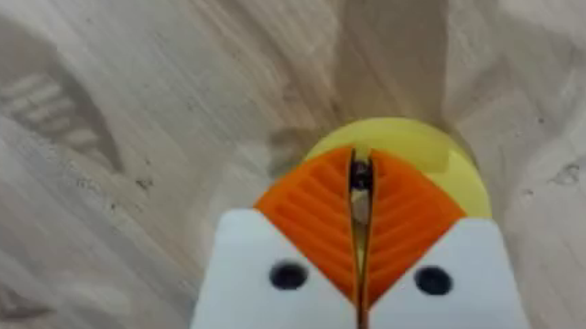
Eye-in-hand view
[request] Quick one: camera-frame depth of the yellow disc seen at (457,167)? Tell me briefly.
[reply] Looks like 19.4 centimetres.
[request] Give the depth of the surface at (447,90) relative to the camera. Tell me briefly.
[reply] The camera is 19.9 centimetres from the surface at (447,90).
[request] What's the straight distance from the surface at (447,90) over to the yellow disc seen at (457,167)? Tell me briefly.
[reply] The distance is about 3.2 centimetres.
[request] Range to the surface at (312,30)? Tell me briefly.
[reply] It's about 19.5 centimetres away.
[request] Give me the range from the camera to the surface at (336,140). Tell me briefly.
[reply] I'd estimate 20.3 centimetres.
